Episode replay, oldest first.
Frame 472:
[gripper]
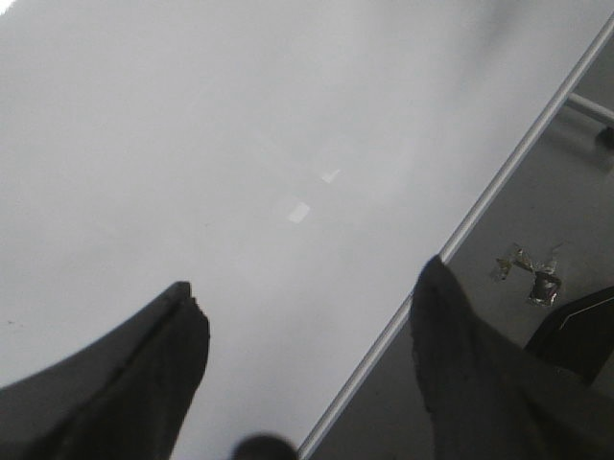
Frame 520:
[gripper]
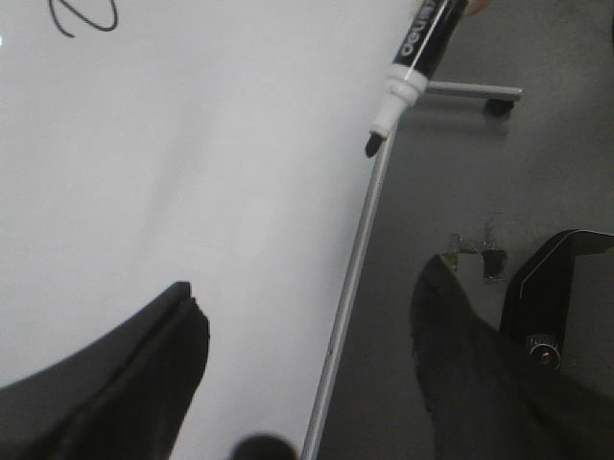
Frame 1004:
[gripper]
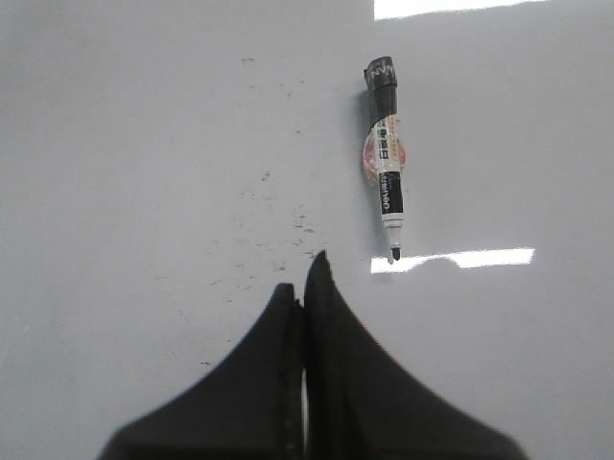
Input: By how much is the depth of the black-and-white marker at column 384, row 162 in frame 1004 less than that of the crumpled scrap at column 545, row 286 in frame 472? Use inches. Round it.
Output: 30 in
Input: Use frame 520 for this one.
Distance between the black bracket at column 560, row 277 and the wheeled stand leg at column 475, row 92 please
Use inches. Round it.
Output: 18 in
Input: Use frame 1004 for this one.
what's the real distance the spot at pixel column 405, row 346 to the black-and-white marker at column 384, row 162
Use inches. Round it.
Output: 5 in
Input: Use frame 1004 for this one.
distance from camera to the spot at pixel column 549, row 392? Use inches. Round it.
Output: 12 in
